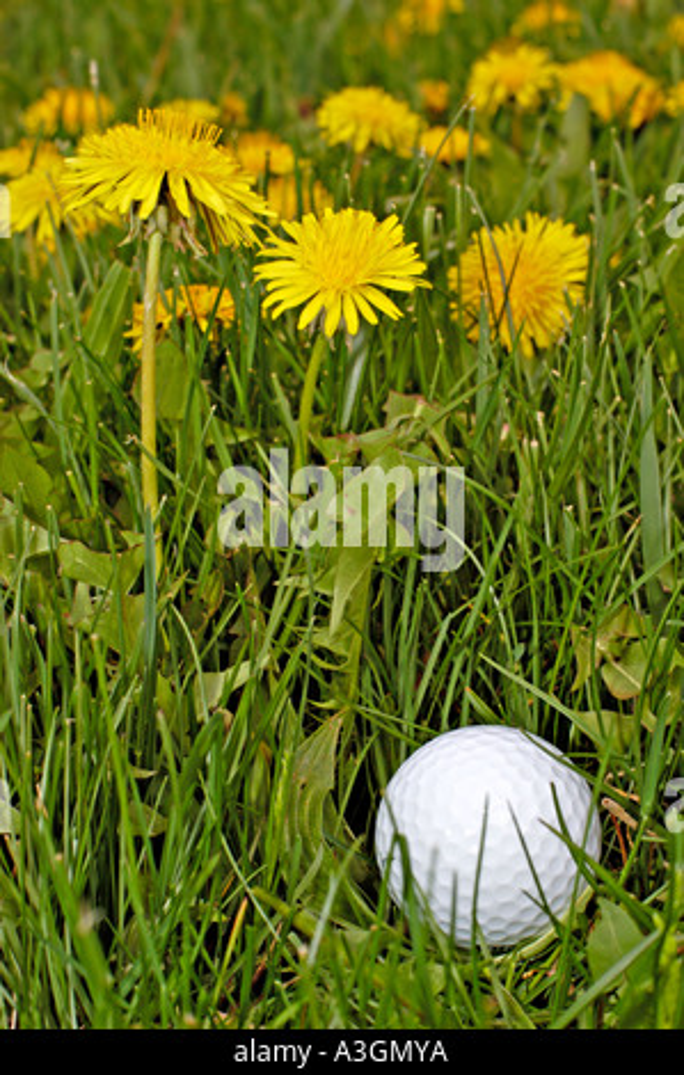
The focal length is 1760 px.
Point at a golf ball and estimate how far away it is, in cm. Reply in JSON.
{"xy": [488, 833], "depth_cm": 33.6}
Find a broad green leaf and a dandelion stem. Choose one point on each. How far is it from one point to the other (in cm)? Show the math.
Broad green leaf: pixel (312, 792), depth ≈ 34.5 cm
Dandelion stem: pixel (149, 376), depth ≈ 37.2 cm
Gap across the image ≈ 9.1 cm
Depth gap = 37.2 - 34.5 = 2.7 cm
Straight-line distance = √(gap across the image² + depth gap²) = √(9.1² + 2.7²) = 9.5 cm
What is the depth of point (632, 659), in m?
0.367
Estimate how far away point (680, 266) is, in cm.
44.7
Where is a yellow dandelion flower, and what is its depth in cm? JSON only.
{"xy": [168, 177], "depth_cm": 35.5}
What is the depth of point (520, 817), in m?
0.338
